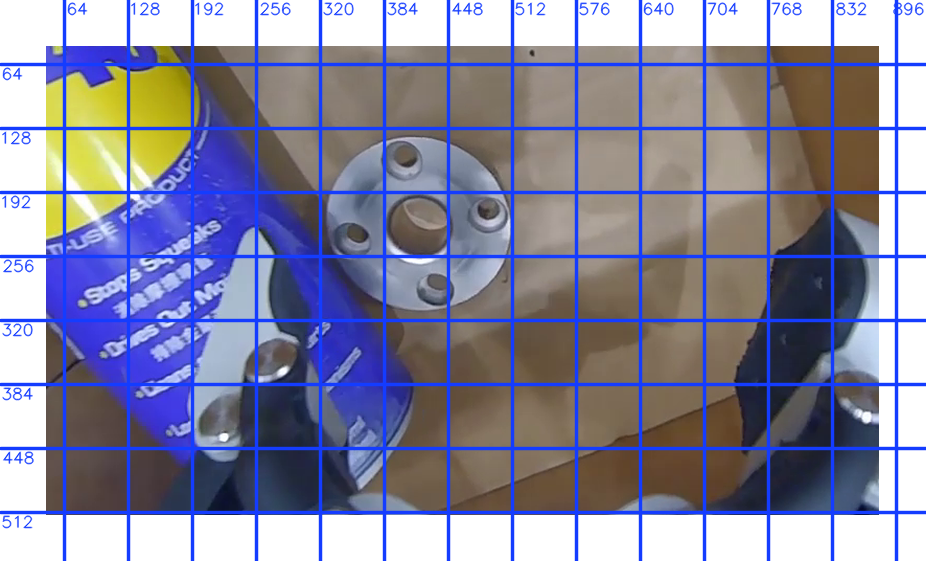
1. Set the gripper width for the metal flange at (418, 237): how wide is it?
55 mm.
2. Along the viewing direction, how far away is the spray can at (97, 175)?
105 mm.
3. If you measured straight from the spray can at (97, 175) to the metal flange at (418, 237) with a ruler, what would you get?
78 mm.
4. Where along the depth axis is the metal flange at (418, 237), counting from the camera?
155 mm.
